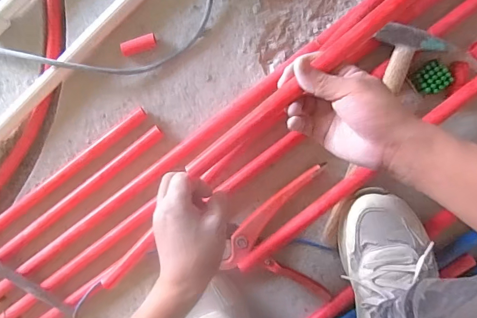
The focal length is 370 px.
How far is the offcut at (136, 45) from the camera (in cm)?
54.5
